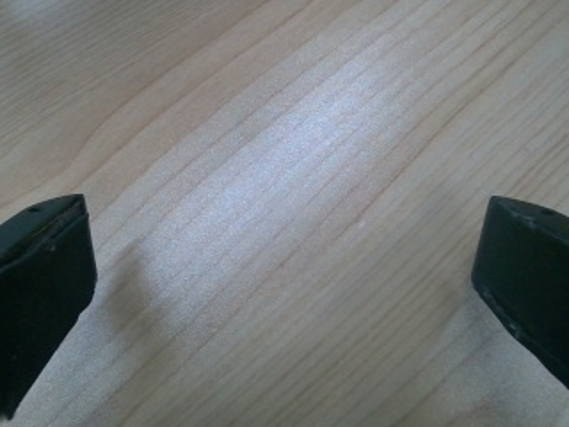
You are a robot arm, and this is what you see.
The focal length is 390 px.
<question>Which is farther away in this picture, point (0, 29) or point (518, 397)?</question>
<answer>point (0, 29)</answer>
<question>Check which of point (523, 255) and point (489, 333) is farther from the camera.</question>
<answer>point (489, 333)</answer>
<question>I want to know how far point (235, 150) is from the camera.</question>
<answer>4.6 inches</answer>
